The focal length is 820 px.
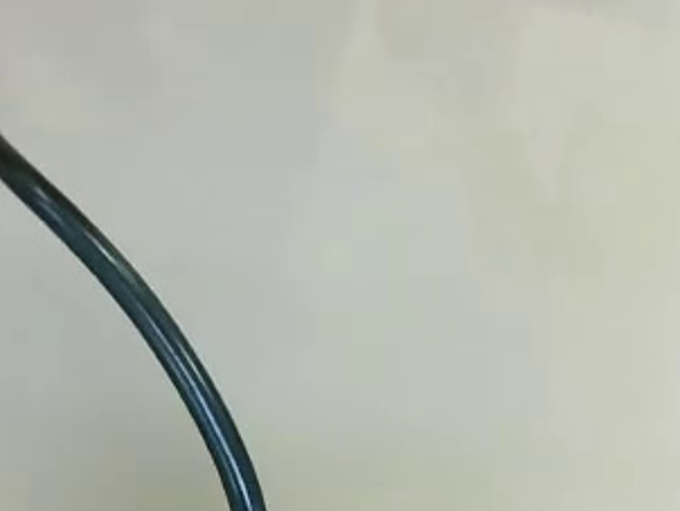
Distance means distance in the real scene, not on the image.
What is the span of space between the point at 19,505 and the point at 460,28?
31.4 centimetres

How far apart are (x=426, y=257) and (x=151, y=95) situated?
14.9 cm

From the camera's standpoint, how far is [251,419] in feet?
1.209

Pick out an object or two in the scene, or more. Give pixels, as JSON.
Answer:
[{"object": "cable", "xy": [86, 246]}]

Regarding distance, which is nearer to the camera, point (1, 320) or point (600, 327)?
point (1, 320)

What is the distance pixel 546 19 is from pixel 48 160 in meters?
0.260

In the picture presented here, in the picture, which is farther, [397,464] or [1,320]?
[397,464]

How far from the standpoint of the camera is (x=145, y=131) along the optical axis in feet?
1.189

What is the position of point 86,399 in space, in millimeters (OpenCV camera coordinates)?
(-114, 64, 352)

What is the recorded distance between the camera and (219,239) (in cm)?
36.9

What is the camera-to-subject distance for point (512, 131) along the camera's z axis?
0.405 m

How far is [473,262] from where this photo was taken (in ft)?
1.304

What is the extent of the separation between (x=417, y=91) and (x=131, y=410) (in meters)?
0.203

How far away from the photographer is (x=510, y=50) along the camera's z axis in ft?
1.336

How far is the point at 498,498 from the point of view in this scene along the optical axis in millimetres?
397

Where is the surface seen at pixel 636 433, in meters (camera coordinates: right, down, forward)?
(0.162, 0.092, 0.418)

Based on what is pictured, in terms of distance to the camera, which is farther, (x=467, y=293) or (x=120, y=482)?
(x=467, y=293)

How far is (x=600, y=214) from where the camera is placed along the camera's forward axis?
416mm
